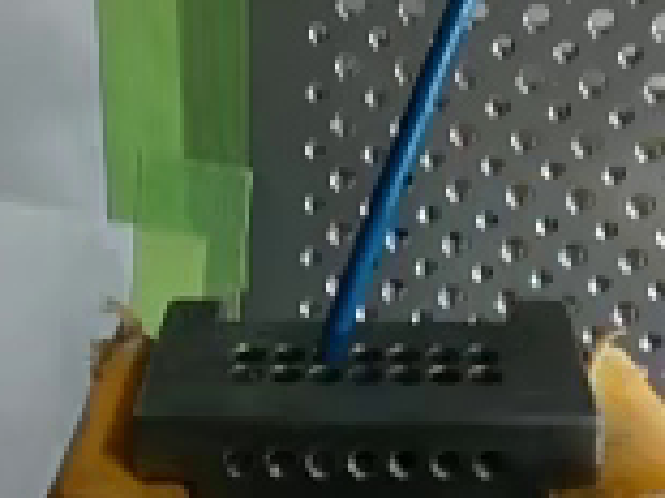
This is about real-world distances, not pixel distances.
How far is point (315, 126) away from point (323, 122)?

Around 0.003 m.

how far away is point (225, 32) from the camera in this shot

It's about 0.422 m away.

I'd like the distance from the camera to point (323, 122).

About 0.430 m from the camera.

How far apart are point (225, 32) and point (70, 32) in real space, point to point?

Best guess: 0.053 m.

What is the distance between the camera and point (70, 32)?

Point (70, 32) sits about 0.430 m away.

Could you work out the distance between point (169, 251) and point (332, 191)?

Just about 0.064 m.

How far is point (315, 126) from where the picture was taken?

0.432 m from the camera.

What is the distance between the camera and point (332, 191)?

Approximately 0.440 m.

